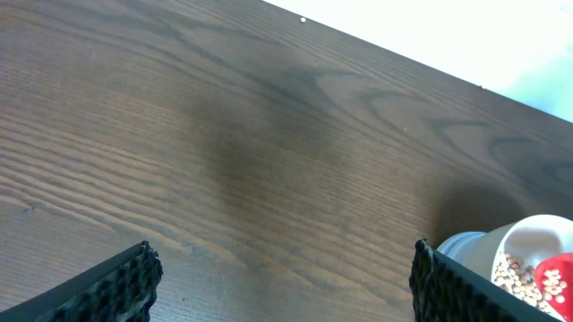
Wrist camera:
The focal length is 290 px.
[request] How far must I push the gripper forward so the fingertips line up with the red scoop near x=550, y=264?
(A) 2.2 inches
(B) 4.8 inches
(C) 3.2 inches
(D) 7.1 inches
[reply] B
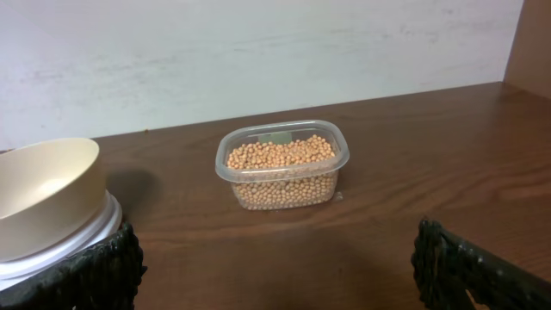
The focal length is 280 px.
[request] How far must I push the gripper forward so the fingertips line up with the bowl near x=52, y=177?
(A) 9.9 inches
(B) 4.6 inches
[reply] A
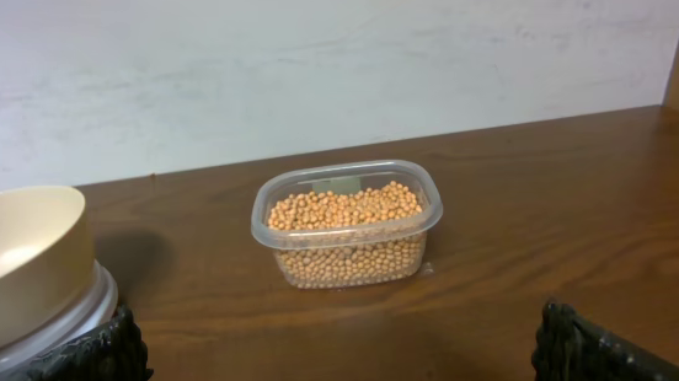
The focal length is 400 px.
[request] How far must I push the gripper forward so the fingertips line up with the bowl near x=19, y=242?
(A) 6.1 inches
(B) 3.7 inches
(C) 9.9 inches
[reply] C
